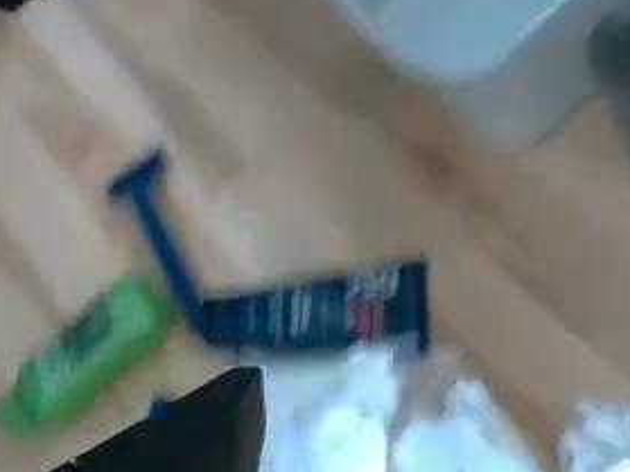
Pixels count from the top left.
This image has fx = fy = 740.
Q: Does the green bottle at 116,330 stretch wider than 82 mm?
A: No
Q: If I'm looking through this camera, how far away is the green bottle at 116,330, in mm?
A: 350 mm or so.
